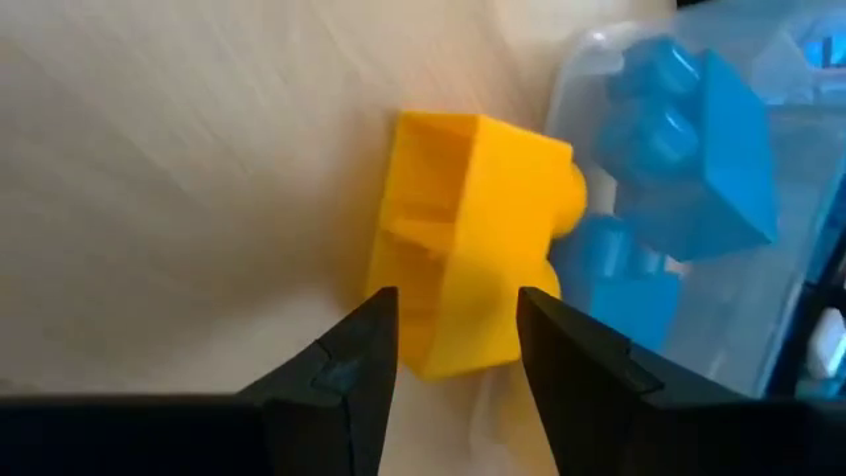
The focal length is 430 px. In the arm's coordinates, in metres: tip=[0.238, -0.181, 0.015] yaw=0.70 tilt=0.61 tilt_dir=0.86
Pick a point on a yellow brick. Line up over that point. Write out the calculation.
Yellow brick: pixel (475, 251)
Where the gripper would land: (463, 311)
Offset right in the image ≈ 0.003 m
Offset up in the image ≈ 0.016 m
Image right, in the arm's axes = (cos(yaw), sin(yaw)) = (cos(0.70), sin(0.70)) = (0.765, 0.644)
Image up, in the arm's axes = (-sin(yaw), cos(yaw)) = (-0.644, 0.765)
Move = offset right × image right + offset up × image up = 0.003 × (0.765, 0.644) + 0.016 × (-0.644, 0.765) = (-0.008, 0.014) m
Goal = tip + move = (0.238, -0.181) + (-0.008, 0.014) = (0.230, -0.167) m
Length of the move = √((-0.008)² + 0.014²) = 0.016 m
Lined up already (within 0.02 m)? 0.016 < 0.02, so yes
